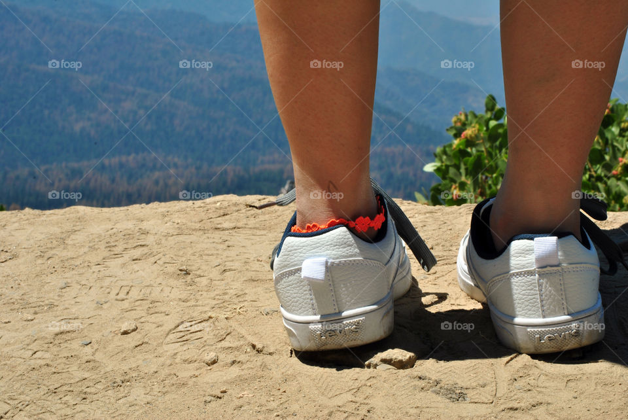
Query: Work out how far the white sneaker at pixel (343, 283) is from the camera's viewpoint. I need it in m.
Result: 0.511 m
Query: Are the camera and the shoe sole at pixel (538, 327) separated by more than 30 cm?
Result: yep
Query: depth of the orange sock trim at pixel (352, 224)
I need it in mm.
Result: 520 mm
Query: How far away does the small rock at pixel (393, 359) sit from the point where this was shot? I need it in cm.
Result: 50.3 cm
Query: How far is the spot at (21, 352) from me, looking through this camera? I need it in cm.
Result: 56.1 cm
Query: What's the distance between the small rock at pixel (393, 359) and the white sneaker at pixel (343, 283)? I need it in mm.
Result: 59 mm
